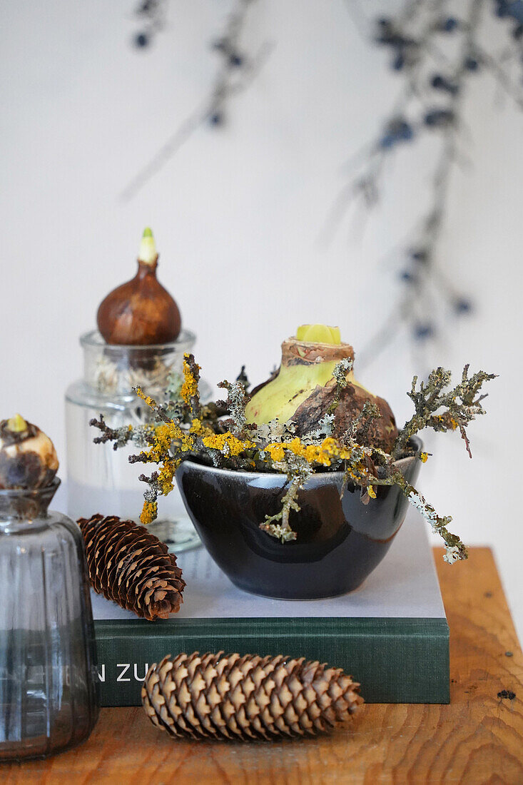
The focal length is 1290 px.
Query: will need to grip the large pine cone at [247, 697], how wide is it
Roughly is fine. Spell it out.
Result: Forty-three millimetres
Query: How long does the bowl rim measure from end to end? Roughly is fine. Spell it out.
Result: One hundred forty-seven millimetres
Query: How much does the large pine cone at [247, 697] measure along its longest side? Roughly is fine. Spell it out.
Result: One hundred eleven millimetres
